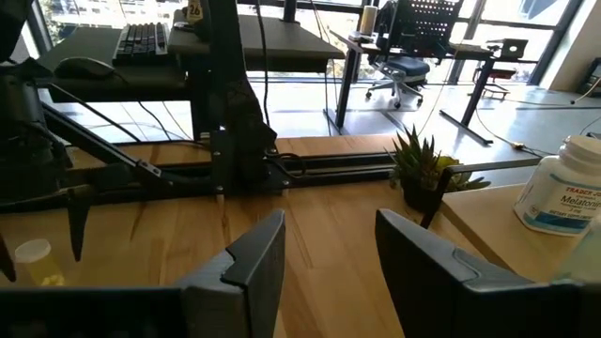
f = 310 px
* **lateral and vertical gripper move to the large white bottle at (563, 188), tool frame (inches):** right: 7.9 and down: 1.9
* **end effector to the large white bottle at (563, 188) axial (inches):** 5.2
